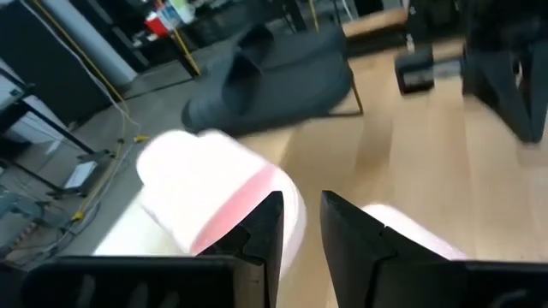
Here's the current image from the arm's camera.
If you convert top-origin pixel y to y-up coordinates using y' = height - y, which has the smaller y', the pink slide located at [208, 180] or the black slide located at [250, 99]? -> The pink slide
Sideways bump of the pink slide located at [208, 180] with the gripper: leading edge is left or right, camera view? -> Left
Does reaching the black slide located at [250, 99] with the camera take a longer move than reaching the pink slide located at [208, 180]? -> Yes
